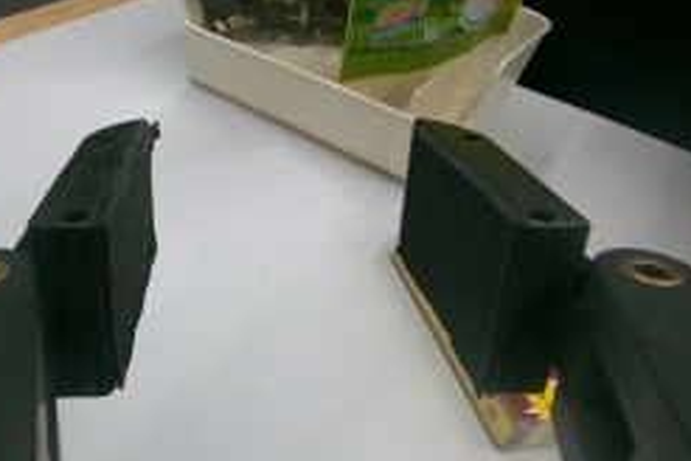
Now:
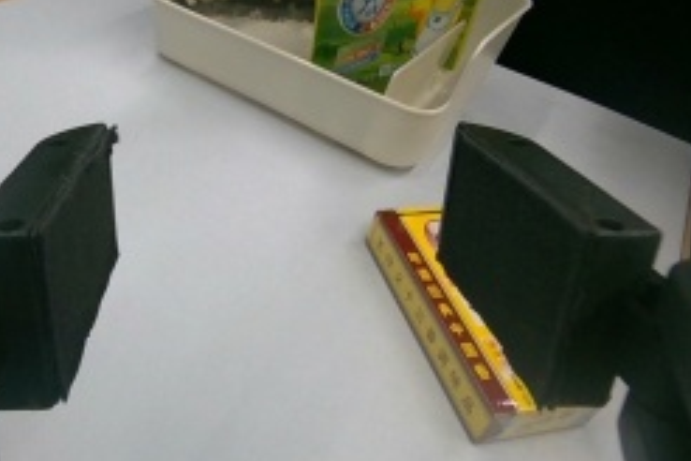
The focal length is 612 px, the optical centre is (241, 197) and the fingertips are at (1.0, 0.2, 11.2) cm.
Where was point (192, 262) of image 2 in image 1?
[225, 275]
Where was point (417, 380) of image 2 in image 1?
[440, 388]
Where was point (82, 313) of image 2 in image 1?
[133, 304]
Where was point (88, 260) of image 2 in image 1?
[136, 253]
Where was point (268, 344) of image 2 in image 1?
[298, 353]
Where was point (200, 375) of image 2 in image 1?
[235, 380]
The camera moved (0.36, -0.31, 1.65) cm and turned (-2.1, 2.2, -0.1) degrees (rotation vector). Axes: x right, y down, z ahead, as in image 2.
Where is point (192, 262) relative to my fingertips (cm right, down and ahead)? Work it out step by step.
Same point in image 1: (225, 275)
Lens distortion: small, but there's too little parallax to triangulate reliably
Depth: about 30.6 cm
Right of the camera = (x - centre x) * depth / focal length = (192 - 241) * 30.6 / 612 = -2.5 cm
Down from the camera = (y - centre y) * depth / focal length = (262 - 197) * 30.6 / 612 = 3.2 cm
Offset = (right, down, depth) - fingertips = (-2.5, 3.2, 30.6) - (1.0, 0.2, 11.2) = (-3.5, 3.0, 19.4) cm
Would the fingertips close on that exact spot? no
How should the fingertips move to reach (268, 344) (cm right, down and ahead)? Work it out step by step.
Same point in image 1: (298, 353)
Lens distortion: small
Corrected for the turn = (298, 353) rotated by (2.1, -2.2, 0.1) degrees = (274, 329)
Shift in y = 329 - 344 = -15 px
Pixels from centre = 329 - 197 = 132 px
Depth = (focal length * move down - pixels from centre * move ahead) / shift = (612 * (-0.31) - 132 * 1.65) / (-15) = (-189.72 - 217.8) / (-15) = -407.52 / (-15) = 27.2 cm
Right of the camera = (x - centre x) * depth / focal length = (268 - 241) * 27.2 / 612 = 1.2 cm
Down from the camera = (y - centre y) * depth / focal length = (344 - 197) * 27.2 / 612 = 6.5 cm
Offset = (right, down, depth) - fingertips = (1.2, 6.5, 27.2) - (1.0, 0.2, 11.2) = (0.2, 6.3, 16.0) cm
Would the fingertips close on that exact spot? no
